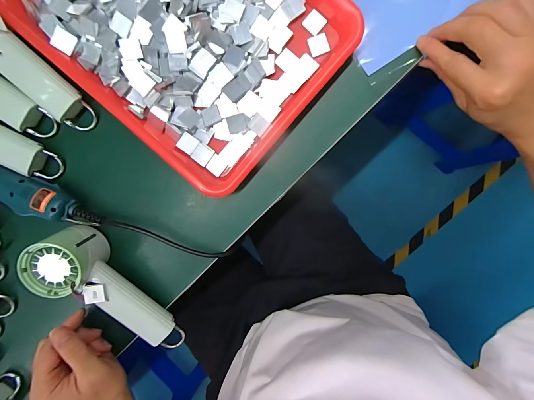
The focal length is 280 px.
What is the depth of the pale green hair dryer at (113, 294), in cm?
32.3
